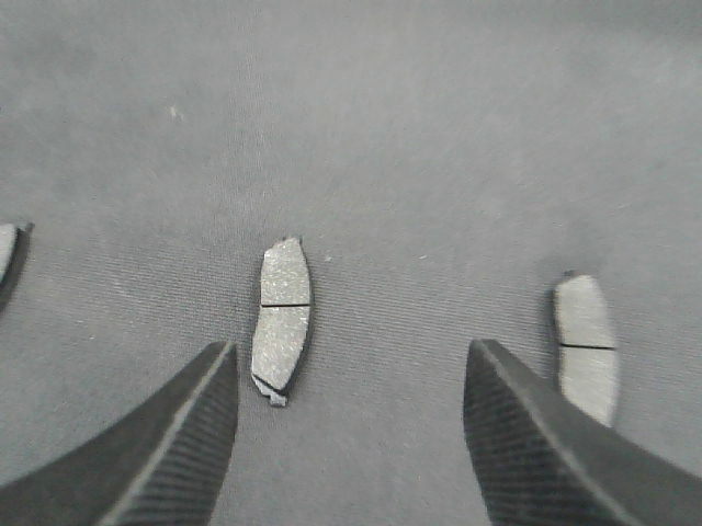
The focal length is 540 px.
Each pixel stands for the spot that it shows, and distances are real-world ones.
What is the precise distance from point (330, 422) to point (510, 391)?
25.1 centimetres

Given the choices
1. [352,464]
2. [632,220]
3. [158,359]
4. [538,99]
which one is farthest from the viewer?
[538,99]

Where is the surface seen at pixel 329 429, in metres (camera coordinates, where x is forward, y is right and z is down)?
(0.327, -0.013, 0.111)

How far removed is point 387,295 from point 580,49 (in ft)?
0.902

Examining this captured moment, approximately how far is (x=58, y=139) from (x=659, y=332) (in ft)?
1.481

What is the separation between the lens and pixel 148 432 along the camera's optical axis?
8.3 cm

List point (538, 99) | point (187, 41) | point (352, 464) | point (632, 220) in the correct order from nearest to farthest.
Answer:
point (352, 464) → point (632, 220) → point (538, 99) → point (187, 41)

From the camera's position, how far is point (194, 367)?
0.351 feet

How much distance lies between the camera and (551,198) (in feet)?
1.290

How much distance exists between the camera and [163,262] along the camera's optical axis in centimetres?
37.8

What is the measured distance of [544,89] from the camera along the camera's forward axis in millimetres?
439

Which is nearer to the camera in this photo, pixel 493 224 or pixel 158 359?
pixel 158 359

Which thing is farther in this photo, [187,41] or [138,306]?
[187,41]

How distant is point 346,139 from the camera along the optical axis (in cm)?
42.1

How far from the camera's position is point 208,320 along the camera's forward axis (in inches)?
14.13

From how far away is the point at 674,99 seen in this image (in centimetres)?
43.1

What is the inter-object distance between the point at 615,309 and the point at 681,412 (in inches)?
2.73

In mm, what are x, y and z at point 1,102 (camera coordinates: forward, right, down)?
(444, -283, -116)

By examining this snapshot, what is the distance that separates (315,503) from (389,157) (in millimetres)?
242

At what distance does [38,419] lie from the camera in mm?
333

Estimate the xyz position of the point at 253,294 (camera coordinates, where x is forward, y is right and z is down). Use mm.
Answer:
(367, -65, 33)

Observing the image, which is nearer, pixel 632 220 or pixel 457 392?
pixel 457 392

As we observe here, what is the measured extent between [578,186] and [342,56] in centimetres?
21.7
